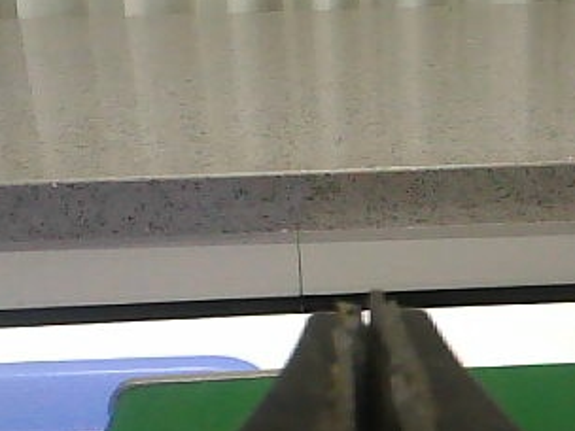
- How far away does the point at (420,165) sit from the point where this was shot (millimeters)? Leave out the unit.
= 562
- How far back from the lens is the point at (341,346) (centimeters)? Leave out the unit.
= 10.8
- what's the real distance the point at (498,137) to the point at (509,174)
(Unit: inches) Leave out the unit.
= 2.3
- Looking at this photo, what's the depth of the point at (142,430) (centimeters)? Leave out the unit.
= 37.4
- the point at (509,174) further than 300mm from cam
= yes
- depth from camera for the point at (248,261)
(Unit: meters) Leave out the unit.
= 0.596
